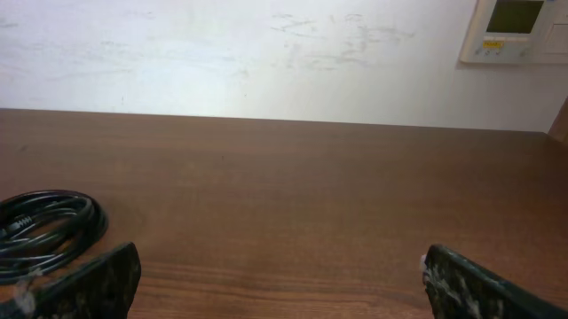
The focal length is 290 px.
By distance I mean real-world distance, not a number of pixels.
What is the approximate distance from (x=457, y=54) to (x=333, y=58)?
240 millimetres

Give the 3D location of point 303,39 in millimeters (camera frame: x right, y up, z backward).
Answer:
(43, 227, -547)

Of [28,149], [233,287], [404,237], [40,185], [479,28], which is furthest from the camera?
[479,28]

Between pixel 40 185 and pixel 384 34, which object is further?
pixel 384 34

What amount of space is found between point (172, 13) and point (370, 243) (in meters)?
0.516

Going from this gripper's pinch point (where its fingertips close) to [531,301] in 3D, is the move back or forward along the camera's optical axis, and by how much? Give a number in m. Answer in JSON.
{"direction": "back", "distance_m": 0.035}

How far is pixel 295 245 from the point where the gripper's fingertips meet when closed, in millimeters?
237

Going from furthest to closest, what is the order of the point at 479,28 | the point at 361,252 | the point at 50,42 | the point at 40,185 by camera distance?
the point at 50,42 > the point at 479,28 > the point at 40,185 > the point at 361,252

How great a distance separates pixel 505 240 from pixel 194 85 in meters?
0.574

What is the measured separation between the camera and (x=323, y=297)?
0.881 feet

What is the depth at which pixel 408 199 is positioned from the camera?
40.2 centimetres

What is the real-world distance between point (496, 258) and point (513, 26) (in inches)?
17.75

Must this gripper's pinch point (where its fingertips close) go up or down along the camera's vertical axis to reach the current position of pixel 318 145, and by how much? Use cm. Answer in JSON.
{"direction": "up", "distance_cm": 5.8}

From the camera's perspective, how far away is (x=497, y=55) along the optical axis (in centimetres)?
54.9

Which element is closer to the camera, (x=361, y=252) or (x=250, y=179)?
(x=361, y=252)

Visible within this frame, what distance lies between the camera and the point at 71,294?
65 mm

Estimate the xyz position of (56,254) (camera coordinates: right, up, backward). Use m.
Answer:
(-0.218, -0.093, -0.275)

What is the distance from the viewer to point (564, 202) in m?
0.410

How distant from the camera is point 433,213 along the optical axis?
379 millimetres

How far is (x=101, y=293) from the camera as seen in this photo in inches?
3.00

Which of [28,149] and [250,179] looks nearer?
[250,179]

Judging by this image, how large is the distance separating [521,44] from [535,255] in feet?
1.394

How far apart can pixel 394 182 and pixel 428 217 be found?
77 mm

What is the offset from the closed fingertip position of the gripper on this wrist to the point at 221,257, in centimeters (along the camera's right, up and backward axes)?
(-6.3, -7.0, -20.9)

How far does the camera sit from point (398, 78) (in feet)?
1.900

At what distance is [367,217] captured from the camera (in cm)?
36.7

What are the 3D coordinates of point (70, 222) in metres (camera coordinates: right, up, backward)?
(-0.215, -0.066, -0.291)
